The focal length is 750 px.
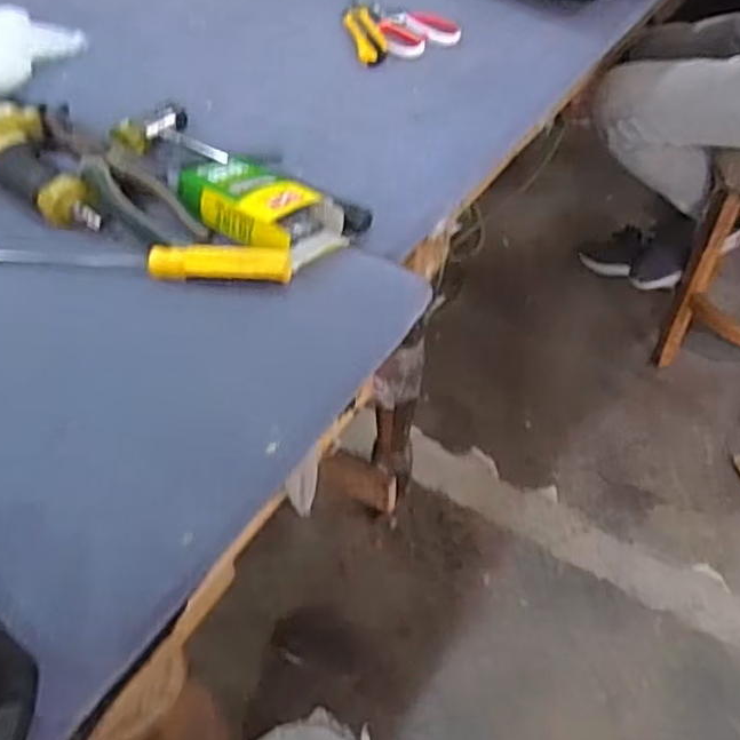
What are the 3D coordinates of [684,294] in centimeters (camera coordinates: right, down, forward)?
(62.9, -15.1, 144.8)

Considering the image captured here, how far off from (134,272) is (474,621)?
0.84m

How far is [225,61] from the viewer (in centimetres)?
91.9

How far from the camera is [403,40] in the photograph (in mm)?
947

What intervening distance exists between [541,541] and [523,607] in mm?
127

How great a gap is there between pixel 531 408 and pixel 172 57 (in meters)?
0.91

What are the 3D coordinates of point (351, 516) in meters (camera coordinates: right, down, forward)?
(-0.028, 0.248, 1.312)

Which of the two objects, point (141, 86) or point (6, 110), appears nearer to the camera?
point (6, 110)

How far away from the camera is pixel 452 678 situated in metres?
1.17

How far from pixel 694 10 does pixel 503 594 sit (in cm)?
163.9

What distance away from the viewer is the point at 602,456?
4.581 feet

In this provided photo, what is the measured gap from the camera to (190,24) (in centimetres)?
98.2

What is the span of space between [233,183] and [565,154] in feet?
4.80

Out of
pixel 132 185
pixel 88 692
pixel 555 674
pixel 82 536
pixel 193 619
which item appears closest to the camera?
pixel 88 692

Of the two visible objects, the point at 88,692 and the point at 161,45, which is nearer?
the point at 88,692

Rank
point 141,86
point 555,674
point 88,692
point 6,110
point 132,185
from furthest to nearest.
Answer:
point 555,674 > point 141,86 > point 6,110 > point 132,185 > point 88,692

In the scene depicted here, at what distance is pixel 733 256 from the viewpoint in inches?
73.47

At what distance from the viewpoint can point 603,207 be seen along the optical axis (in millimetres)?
1960

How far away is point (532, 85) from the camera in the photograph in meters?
0.90

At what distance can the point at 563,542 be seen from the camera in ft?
4.26

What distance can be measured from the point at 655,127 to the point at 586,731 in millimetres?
928

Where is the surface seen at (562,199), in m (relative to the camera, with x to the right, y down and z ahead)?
(0.518, -0.458, 1.956)

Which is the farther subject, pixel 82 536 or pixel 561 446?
pixel 561 446
